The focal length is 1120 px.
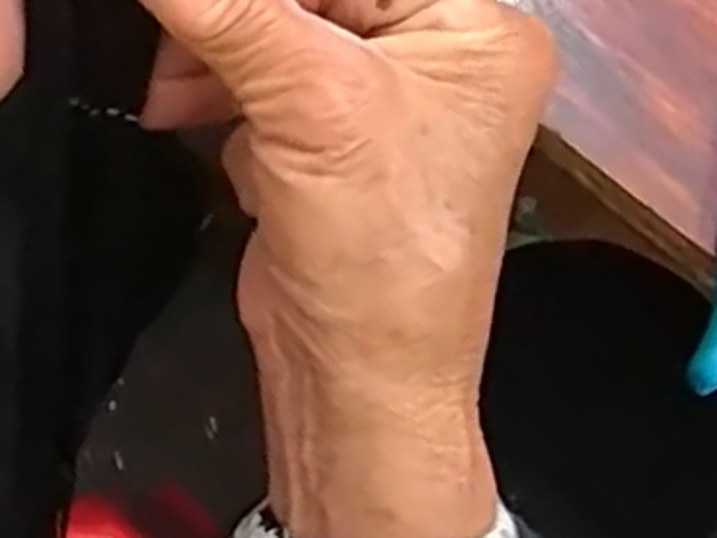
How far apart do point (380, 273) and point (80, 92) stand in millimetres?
86

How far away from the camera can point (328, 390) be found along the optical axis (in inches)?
8.82

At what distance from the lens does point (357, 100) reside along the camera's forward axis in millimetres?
210

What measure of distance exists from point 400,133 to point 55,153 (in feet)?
0.919

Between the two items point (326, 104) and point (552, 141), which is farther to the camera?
point (552, 141)

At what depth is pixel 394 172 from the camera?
0.213 metres

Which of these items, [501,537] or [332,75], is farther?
[501,537]

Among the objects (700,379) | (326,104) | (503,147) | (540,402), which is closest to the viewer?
(326,104)

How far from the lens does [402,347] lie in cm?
21.8

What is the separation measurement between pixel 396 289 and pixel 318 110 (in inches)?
1.47

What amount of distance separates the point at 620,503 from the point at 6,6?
35.5cm

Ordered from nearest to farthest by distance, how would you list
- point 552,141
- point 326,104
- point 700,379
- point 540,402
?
point 326,104, point 700,379, point 552,141, point 540,402

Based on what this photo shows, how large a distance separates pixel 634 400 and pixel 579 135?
0.638 feet

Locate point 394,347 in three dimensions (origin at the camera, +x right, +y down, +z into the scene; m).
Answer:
(0.007, 0.015, 0.218)

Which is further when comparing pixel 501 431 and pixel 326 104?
pixel 501 431

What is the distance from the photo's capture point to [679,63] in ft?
1.091

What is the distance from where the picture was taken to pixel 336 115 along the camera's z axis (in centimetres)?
20.8

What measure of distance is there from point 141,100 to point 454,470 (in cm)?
10.7

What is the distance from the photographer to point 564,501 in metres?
0.496

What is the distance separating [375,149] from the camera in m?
0.211

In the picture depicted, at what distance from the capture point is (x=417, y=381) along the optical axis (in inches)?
8.74

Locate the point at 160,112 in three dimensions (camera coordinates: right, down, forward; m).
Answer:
(-0.045, -0.036, 0.253)

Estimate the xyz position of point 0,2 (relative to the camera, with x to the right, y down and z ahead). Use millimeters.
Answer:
(-75, -56, 232)
